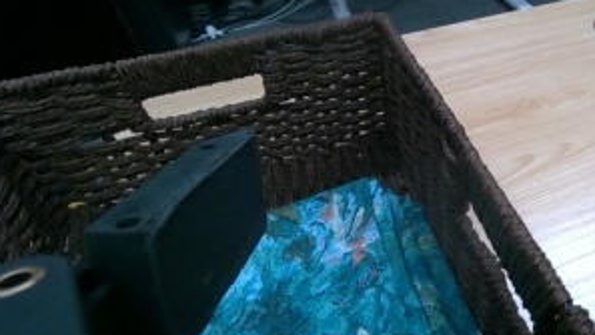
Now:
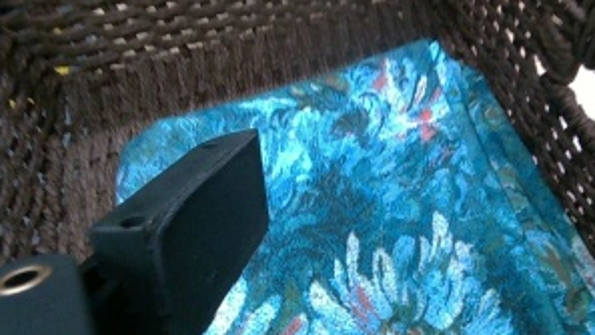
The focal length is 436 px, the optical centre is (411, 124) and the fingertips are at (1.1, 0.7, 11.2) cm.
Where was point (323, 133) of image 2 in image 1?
[275, 257]
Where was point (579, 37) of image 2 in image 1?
[456, 175]
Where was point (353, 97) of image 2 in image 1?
[304, 226]
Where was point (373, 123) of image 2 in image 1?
[318, 248]
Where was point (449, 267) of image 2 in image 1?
out of view
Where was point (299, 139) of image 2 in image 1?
[254, 262]
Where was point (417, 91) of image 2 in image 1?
[355, 220]
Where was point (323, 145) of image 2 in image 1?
[274, 268]
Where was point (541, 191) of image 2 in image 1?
[460, 309]
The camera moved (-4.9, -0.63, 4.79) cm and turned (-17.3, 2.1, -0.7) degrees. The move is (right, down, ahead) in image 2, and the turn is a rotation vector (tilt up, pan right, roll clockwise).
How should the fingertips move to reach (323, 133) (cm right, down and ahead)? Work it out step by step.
In image 1: (275, 257)
Lens distortion: small
Corrected for the turn = (275, 257) rotated by (17.3, -2.1, 0.7) degrees = (263, 120)
Parallax in x = 263 − 323 = -60 px
Pixels from centre = 263 − 411 = -148 px
Depth = (focal length × move right − pixels from centre × move ahead) ÷ parallax = (436 × (-4.9) − (-148) × 4.79) ÷ (-60) = (-2136.4 − (-708.92)) ÷ (-60) = -1427.48 ÷ (-60) = 23.8 cm
Right of the camera = (x − centre x) × depth ÷ focal length = (323 − 411) × 23.8 ÷ 436 = -4.8 cm
Down from the camera = (y − centre y) × depth ÷ focal length = (133 − 124) × 23.8 ÷ 436 = 0.5 cm
From the fingertips = (right, down, depth) − fingertips = (-4.8, 0.5, 23.8) − (1.1, 0.7, 11.2) = (-5.9, -0.2, 12.6) cm
Between the fingers? no
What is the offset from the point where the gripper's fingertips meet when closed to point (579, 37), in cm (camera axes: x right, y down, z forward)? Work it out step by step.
In image 1: (456, 175)
Lens distortion: small
Corrected for the turn = (456, 175) rotated by (17.3, -2.1, 0.7) degrees = (440, 43)
Parallax in x = 440 − 579 = -139 px
Pixels from centre = 440 − 411 = 29 px
Depth = (focal length × move right − pixels from centre × move ahead) ÷ parallax = (436 × (-4.9) − 29 × 4.79) ÷ (-139) = (-2136.4 − 138.91) ÷ (-139) = -2275.31 ÷ (-139) = 16.4 cm
Right of the camera = (x − centre x) × depth ÷ focal length = (579 − 411) × 16.4 ÷ 436 = 6.3 cm
Down from the camera = (y − centre y) × depth ÷ focal length = (37 − 124) × 16.4 ÷ 436 = -3.3 cm
From the fingertips = (right, down, depth) − fingertips = (6.3, -3.3, 16.4) − (1.1, 0.7, 11.2) = (5.2, -4.0, 5.2) cm
Between the fingers? no
